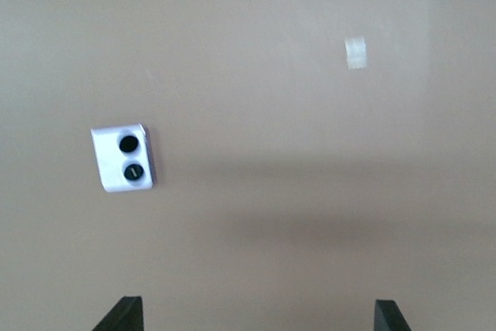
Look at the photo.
> How much up or down, in end-effector terms, separates the jaws' aim from the lilac flip phone?
[A] up 3.0 centimeters
[B] down 3.0 centimeters
A
> What's the remaining forward stroke to the lilac flip phone?
[A] 6.4 centimeters
[B] 11.6 centimeters
[C] 21.0 centimeters
[D] 38.3 centimeters
D
